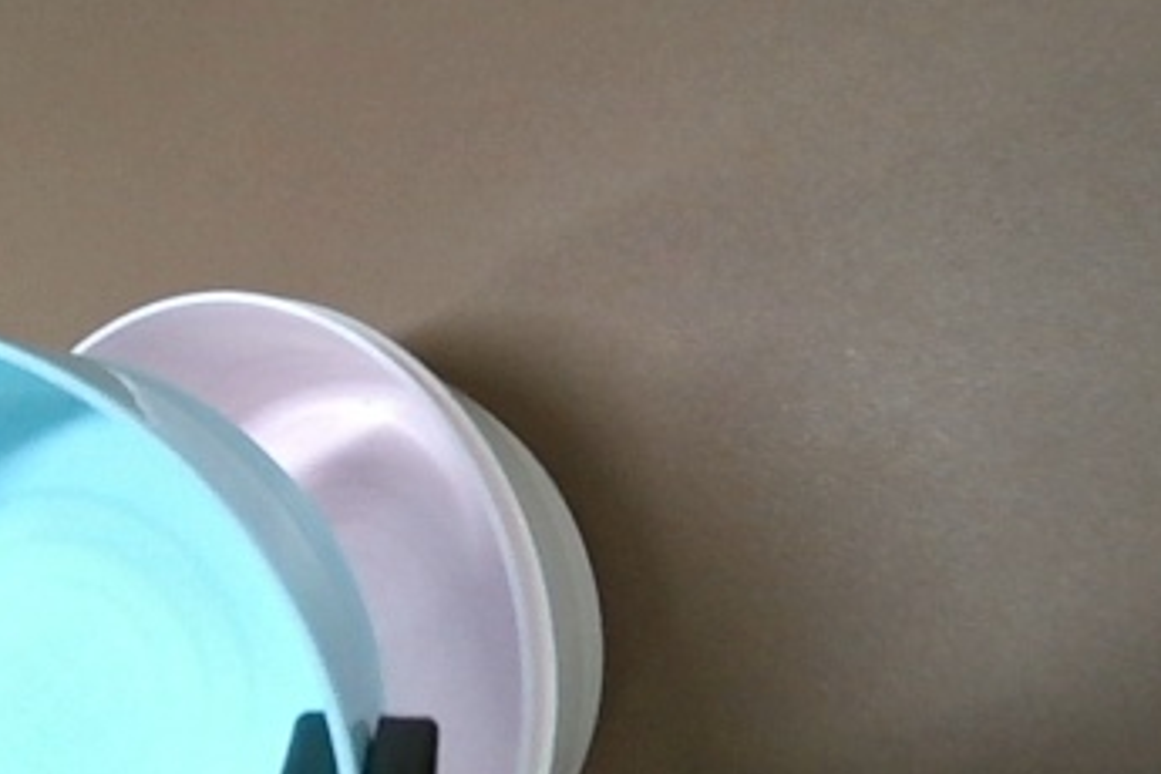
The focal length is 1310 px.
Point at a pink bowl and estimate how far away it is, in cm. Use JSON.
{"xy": [385, 435], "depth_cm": 24.6}
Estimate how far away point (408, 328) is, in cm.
26.6
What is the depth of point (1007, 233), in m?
0.212
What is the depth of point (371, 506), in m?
0.246
